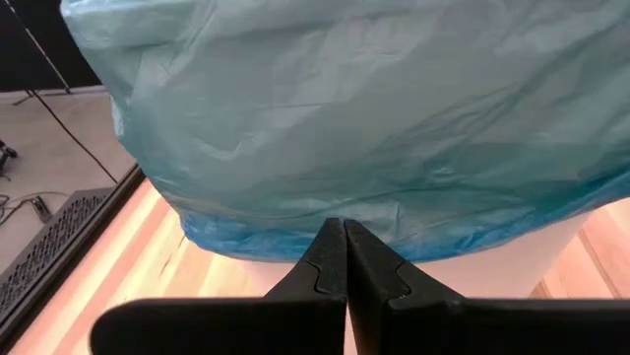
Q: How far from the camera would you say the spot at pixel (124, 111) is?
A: about 0.101 meters
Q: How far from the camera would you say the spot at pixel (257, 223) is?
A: about 0.126 meters
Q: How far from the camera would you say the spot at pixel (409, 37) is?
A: about 0.086 meters
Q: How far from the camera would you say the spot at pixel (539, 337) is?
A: about 0.037 meters
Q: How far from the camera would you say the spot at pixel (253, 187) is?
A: about 0.113 meters
